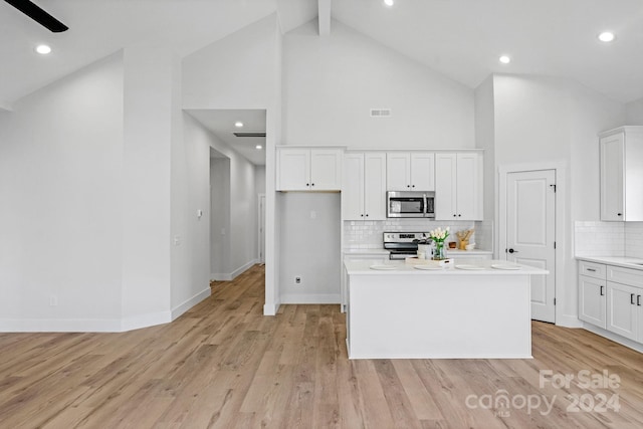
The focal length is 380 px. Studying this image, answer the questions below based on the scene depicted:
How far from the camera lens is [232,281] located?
311 inches

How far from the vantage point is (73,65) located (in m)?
4.47

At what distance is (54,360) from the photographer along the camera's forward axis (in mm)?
3646

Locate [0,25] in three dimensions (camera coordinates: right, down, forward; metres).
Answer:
(-3.09, -1.82, 3.65)

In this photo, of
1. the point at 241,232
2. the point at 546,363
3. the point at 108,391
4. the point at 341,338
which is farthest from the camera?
the point at 241,232

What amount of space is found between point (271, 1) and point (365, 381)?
483 cm

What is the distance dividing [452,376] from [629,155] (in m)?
3.35

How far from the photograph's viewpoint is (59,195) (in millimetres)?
4539

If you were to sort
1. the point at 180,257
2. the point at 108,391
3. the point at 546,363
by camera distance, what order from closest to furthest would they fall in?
the point at 108,391, the point at 546,363, the point at 180,257

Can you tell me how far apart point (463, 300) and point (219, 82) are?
13.7 feet

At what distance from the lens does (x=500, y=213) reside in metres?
5.25

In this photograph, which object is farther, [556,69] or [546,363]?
[556,69]

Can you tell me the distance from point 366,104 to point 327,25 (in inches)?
51.7

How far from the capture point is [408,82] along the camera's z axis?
602 centimetres

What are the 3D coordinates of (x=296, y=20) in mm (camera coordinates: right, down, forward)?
(-377, -2974, 5812)

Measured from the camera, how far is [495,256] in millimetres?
5324

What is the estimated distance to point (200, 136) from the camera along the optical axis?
6023 millimetres

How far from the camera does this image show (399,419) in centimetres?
254

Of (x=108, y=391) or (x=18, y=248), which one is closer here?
(x=108, y=391)

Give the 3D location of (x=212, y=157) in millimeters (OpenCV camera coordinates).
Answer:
(-2232, -1173, 7762)

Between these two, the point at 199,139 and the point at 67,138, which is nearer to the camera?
the point at 67,138

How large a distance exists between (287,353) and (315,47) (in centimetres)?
462

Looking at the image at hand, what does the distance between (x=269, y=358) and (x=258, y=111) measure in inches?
130
